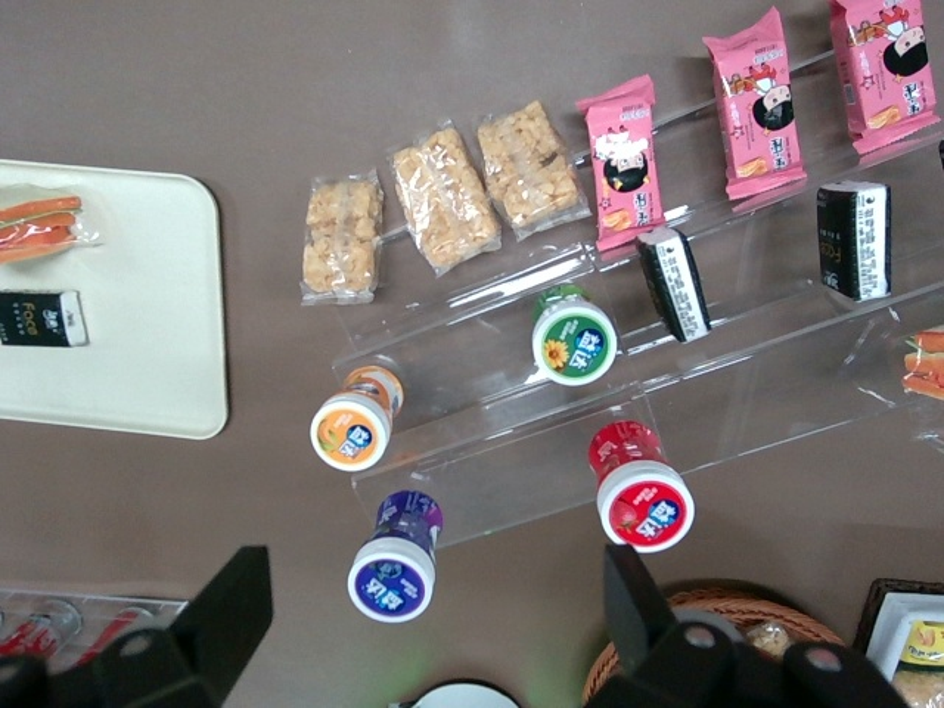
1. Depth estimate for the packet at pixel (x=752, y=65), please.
roughly 0.410 m
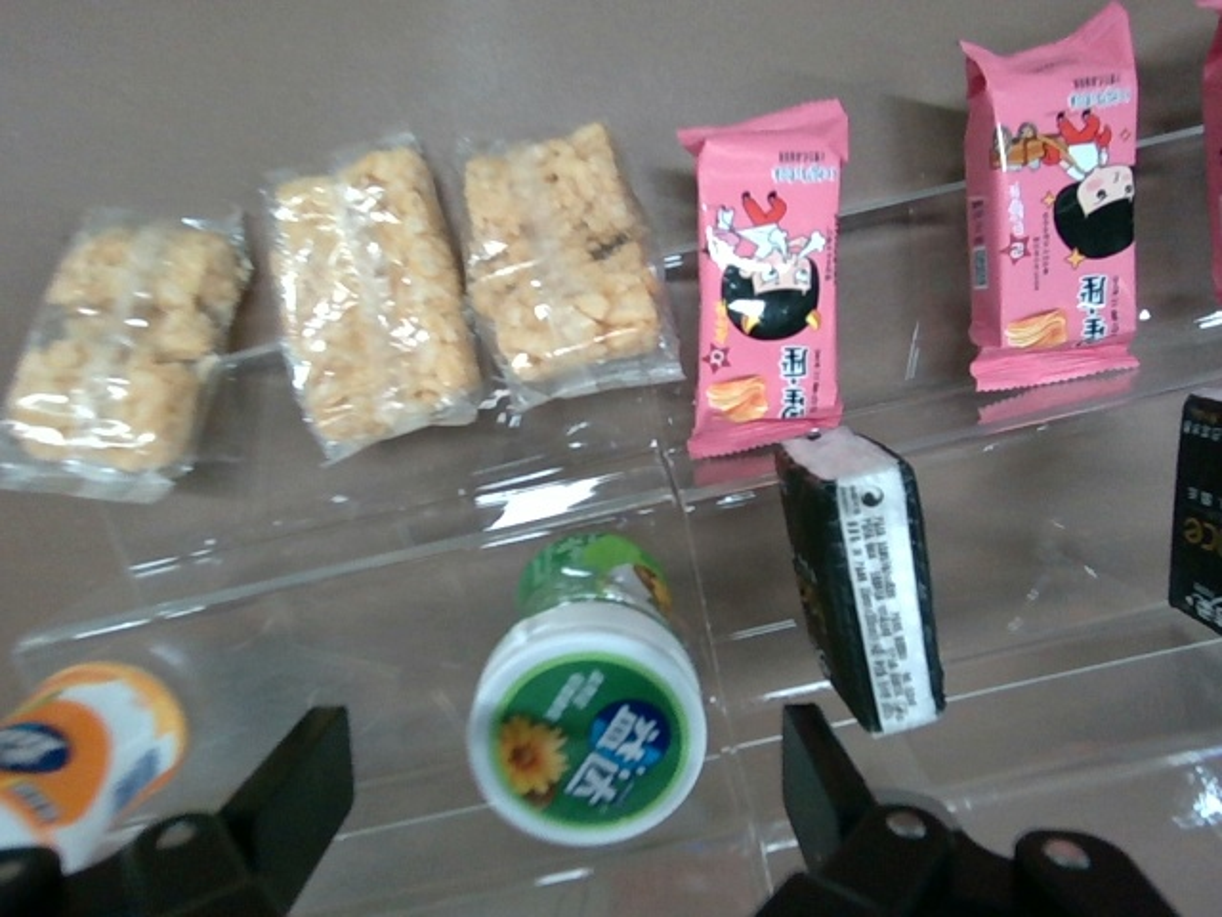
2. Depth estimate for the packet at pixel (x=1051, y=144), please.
roughly 0.245 m
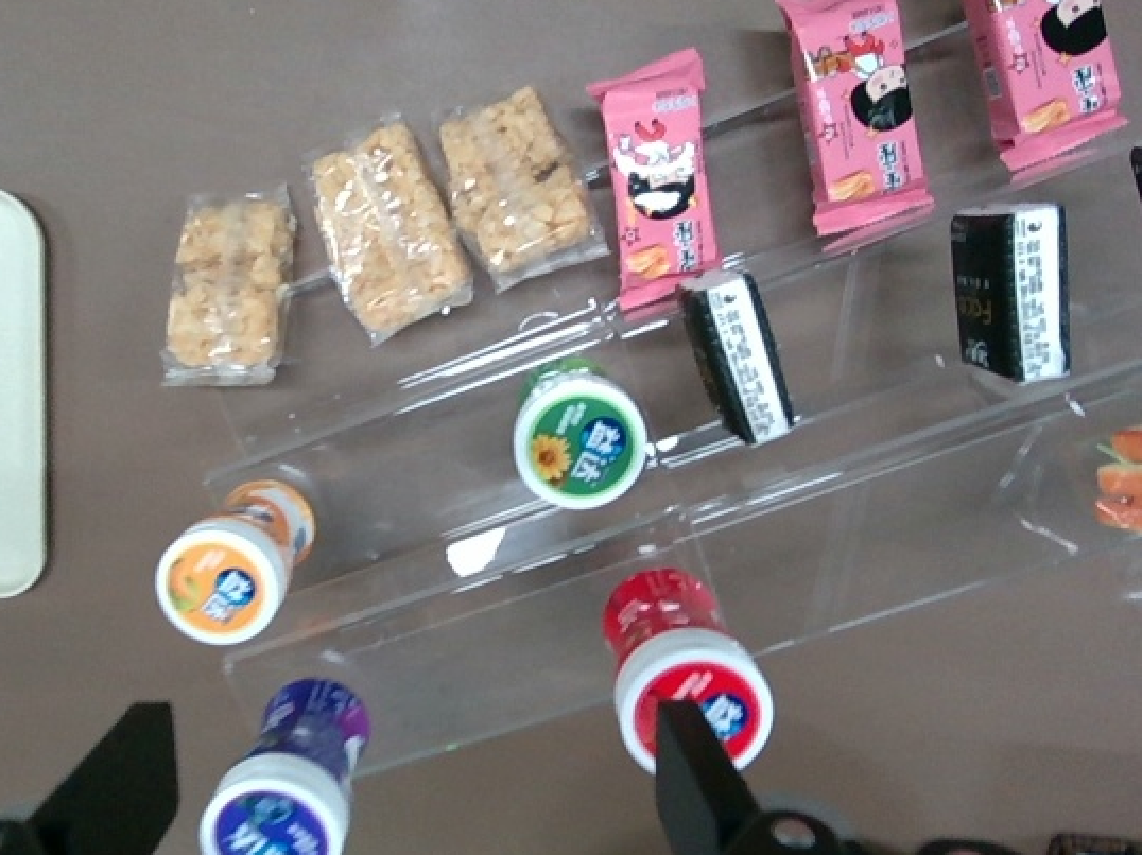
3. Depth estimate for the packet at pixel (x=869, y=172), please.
roughly 0.410 m
